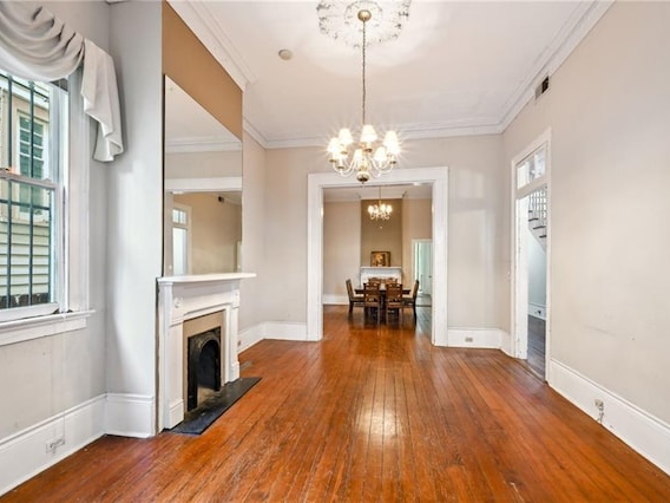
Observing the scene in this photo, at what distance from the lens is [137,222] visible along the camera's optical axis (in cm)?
240

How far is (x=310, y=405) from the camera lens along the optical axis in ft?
9.26

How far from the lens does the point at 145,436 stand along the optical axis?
7.63ft

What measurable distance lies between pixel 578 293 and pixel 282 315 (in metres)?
3.99

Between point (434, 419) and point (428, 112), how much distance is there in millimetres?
3795

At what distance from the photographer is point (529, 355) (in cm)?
419

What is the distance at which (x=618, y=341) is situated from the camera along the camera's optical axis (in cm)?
227

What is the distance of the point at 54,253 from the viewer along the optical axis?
2.15 metres

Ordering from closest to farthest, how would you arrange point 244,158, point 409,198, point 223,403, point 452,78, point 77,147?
point 77,147, point 223,403, point 452,78, point 244,158, point 409,198

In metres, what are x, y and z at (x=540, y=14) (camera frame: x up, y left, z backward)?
(2.00, -1.74, -2.63)

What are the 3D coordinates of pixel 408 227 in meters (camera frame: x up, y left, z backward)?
(0.78, -2.38, -10.13)

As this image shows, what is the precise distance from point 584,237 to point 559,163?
0.83 m

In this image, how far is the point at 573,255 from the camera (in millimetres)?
2828

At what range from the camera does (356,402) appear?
2.88m

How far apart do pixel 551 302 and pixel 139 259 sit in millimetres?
3760

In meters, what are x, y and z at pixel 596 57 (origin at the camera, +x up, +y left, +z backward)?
(1.57, -2.12, -2.51)

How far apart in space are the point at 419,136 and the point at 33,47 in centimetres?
428

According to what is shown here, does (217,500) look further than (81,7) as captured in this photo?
No

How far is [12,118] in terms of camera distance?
6.39 feet

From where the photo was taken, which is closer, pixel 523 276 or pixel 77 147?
pixel 77 147

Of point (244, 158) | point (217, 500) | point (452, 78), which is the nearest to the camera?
point (217, 500)

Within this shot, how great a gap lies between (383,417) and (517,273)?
272 centimetres

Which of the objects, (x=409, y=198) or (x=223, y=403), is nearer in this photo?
(x=223, y=403)
